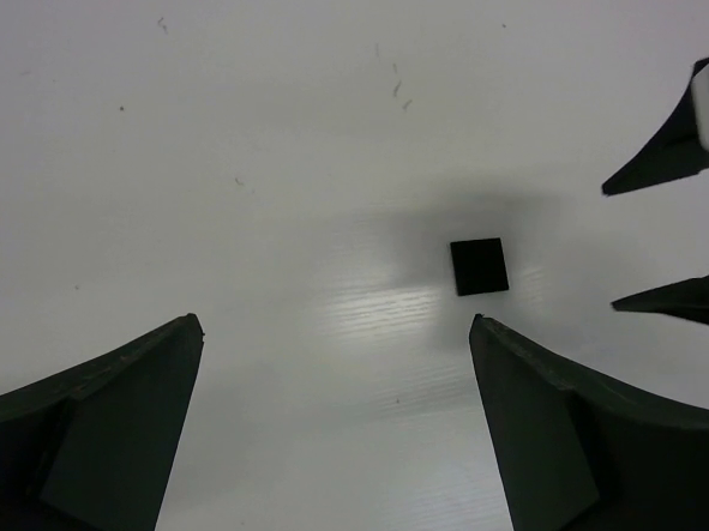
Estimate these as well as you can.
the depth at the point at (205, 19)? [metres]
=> around 0.401 metres
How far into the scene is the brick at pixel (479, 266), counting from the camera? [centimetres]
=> around 41.4 centimetres
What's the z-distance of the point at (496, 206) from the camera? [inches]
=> around 16.9 inches
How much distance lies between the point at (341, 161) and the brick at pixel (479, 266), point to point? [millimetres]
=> around 152 millimetres
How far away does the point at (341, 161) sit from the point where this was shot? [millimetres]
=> around 405 millimetres
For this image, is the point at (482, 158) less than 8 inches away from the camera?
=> nope
